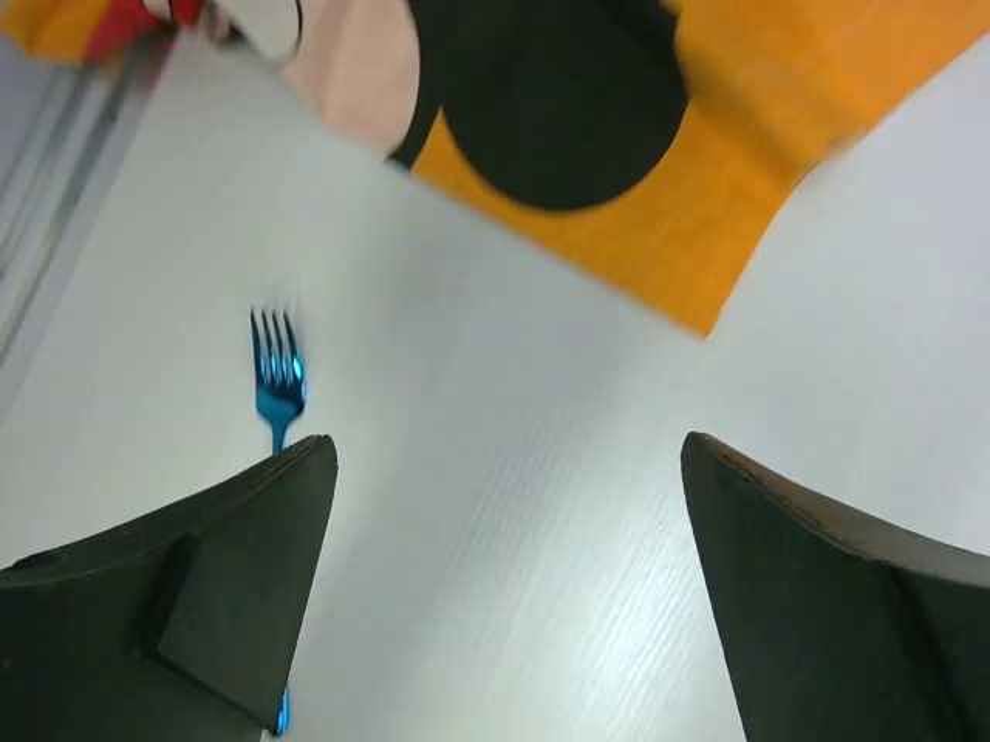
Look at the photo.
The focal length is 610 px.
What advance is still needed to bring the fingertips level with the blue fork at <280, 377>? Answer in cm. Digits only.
10.8
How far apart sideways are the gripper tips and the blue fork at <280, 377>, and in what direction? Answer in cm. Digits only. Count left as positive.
+11.2
